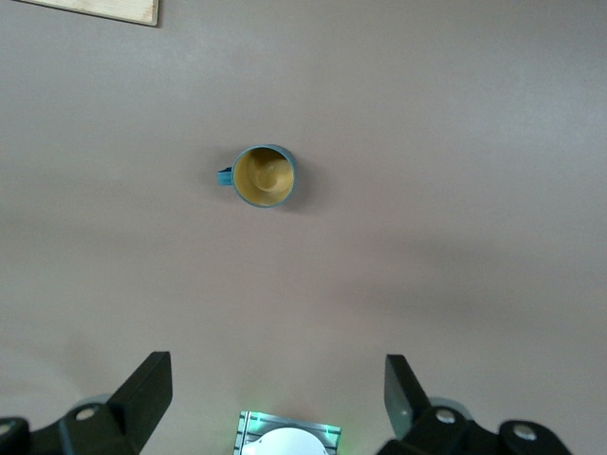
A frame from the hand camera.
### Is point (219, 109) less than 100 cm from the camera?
yes

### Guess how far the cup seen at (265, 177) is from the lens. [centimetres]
~57.3 cm

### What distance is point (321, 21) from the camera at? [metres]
~0.512 m

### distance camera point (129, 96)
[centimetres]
~54.6 cm

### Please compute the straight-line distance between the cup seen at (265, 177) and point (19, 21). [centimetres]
~41.1 cm

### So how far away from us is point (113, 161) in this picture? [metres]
~0.573 m

